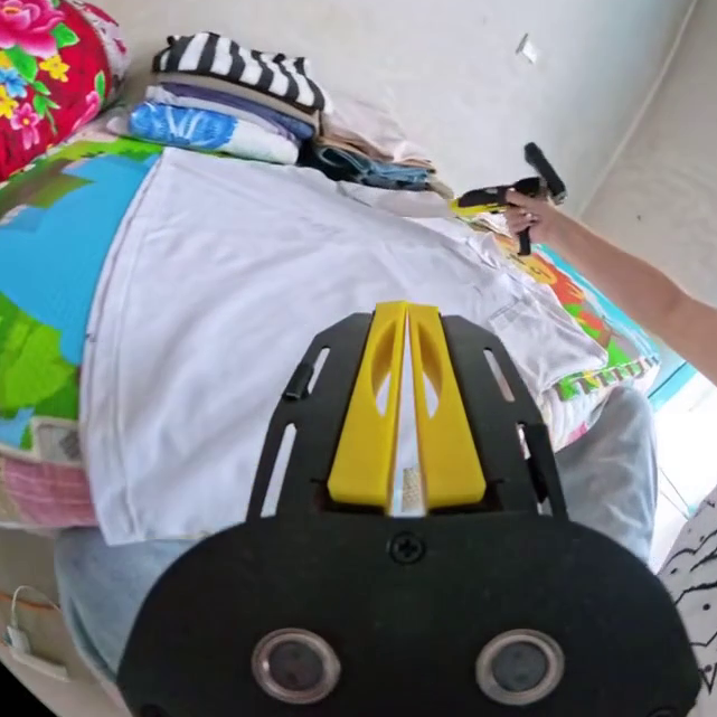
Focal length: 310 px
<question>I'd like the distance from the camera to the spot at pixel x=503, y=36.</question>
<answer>71.5 centimetres</answer>
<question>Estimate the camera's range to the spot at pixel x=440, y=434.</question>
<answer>7.5 centimetres</answer>
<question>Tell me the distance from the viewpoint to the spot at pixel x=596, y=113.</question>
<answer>104.6 centimetres</answer>
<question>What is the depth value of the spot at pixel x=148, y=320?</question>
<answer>25.5 centimetres</answer>
